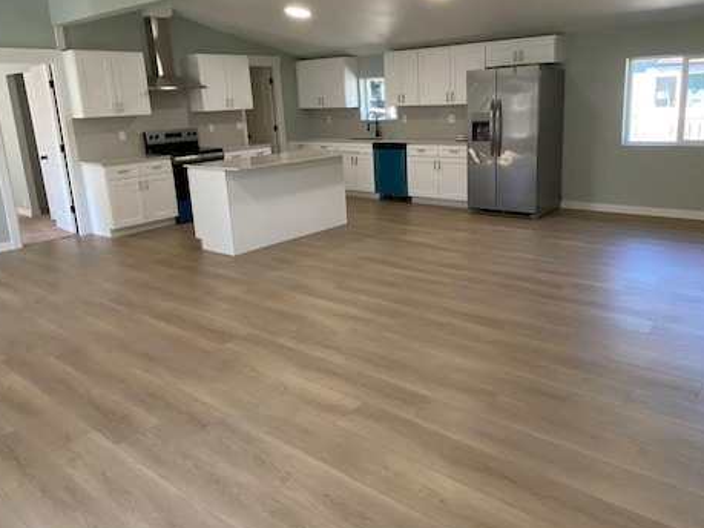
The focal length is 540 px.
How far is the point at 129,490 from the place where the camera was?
230 cm

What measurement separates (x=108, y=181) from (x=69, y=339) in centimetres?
314

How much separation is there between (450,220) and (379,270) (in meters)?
2.20

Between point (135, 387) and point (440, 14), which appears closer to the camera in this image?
point (135, 387)

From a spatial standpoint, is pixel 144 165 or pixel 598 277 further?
pixel 144 165

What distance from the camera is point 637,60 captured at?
6.07 meters

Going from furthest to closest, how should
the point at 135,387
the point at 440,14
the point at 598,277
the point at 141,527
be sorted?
the point at 440,14 > the point at 598,277 > the point at 135,387 > the point at 141,527

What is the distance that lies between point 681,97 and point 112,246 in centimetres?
678

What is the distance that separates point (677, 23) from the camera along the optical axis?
18.6 feet

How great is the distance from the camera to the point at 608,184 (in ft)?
21.7

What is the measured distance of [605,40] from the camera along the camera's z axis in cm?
617

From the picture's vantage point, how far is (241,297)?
439cm

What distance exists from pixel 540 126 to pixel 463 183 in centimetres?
134

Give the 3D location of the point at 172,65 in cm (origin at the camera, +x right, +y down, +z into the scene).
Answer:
(-234, -261, 711)

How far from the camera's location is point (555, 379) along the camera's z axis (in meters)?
2.85

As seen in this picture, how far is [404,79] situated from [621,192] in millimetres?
3414

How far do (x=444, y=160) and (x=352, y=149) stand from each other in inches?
67.1

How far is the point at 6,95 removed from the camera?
313 inches

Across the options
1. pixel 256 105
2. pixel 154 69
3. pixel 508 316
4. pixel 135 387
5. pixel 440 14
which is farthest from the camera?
pixel 256 105

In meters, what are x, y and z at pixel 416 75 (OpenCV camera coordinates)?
(0.94, -2.71, 7.55)

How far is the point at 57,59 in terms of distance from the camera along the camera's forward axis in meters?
6.32

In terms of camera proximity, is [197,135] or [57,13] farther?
[197,135]

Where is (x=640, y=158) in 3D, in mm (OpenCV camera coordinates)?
(3558, -1293, 6298)
